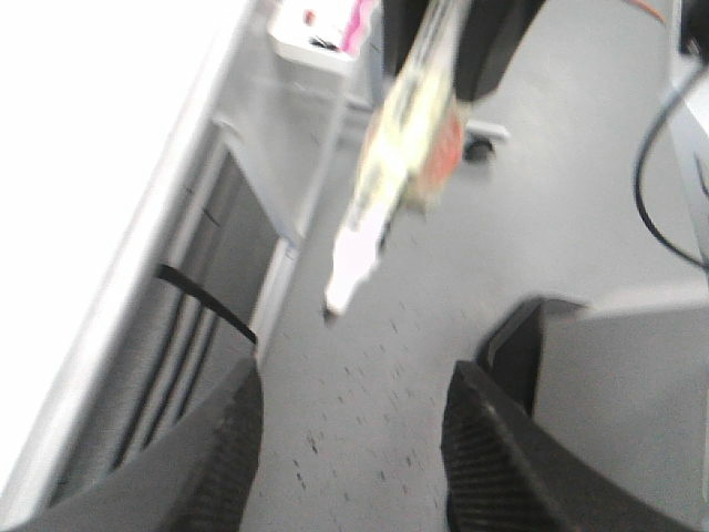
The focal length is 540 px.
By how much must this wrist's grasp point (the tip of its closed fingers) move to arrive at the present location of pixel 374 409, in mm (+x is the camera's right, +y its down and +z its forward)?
(40, 292, 959)

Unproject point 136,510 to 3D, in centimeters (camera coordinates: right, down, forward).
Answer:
(-2.5, 3.0, 6.2)

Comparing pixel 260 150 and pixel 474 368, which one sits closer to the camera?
pixel 474 368

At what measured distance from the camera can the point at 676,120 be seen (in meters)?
0.468

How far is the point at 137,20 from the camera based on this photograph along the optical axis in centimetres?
32.2

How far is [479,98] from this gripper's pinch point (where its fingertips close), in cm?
9.0

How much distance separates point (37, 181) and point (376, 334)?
0.897m

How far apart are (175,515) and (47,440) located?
0.908ft

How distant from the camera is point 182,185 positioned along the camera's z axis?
0.349 m

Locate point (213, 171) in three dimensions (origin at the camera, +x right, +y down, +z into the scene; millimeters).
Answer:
(-122, -62, 470)

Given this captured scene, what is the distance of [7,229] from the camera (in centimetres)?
27.3

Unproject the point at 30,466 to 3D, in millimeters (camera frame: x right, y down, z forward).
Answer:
(-167, 114, 284)

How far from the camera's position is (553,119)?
4.192 ft

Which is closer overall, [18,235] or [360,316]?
[18,235]

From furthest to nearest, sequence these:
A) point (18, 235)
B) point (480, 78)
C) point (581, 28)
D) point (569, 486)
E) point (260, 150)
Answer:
point (581, 28) → point (260, 150) → point (18, 235) → point (480, 78) → point (569, 486)

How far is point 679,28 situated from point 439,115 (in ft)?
1.336

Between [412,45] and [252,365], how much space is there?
0.317 ft

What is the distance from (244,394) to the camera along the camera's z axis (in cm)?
9.6

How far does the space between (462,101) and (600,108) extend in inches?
50.56

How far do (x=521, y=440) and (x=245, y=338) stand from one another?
575 millimetres

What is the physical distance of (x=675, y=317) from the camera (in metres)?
0.618

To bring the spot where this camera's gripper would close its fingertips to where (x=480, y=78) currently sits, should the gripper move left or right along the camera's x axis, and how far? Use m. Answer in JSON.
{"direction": "right", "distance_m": 0.034}

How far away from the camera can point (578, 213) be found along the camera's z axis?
119.7cm

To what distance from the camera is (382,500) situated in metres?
1.018

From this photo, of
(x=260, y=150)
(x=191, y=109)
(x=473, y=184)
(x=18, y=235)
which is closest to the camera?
(x=18, y=235)

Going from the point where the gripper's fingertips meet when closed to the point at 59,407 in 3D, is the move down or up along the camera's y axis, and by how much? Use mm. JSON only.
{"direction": "down", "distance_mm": 54}

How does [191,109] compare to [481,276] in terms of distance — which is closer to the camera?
[191,109]
